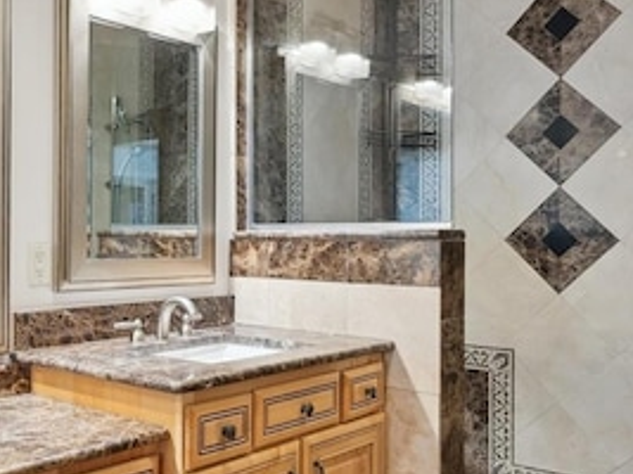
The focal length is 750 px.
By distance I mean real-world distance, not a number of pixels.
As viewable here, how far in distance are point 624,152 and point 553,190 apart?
0.29 meters

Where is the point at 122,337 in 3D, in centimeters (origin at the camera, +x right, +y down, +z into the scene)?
(-61, 31, 225)

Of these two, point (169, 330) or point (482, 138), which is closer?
point (169, 330)

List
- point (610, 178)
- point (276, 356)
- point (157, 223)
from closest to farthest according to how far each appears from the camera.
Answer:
point (276, 356) < point (157, 223) < point (610, 178)

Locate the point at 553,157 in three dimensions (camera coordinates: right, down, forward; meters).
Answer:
(0.93, -0.32, 3.24)

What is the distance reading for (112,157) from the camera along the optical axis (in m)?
2.27

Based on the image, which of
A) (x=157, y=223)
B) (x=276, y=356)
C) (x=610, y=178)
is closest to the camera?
(x=276, y=356)

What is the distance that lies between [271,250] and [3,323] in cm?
101

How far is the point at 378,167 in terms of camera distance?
2.72 metres

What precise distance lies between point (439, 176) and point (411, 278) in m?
0.55

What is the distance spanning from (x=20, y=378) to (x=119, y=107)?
2.92 ft

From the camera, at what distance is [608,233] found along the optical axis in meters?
3.14

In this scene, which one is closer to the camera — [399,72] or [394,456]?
[394,456]

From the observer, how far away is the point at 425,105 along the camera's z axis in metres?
2.79

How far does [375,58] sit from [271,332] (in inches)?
42.9

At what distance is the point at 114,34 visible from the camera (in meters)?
2.28

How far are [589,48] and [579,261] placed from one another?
84 cm

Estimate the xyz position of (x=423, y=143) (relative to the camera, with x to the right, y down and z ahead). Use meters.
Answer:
(0.36, -0.33, 2.74)

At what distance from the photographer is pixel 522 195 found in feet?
10.8

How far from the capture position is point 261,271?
2.66 meters

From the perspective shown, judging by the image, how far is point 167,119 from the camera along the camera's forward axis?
2485 millimetres

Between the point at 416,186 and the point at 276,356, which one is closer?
the point at 276,356

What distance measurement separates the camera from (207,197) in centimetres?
263
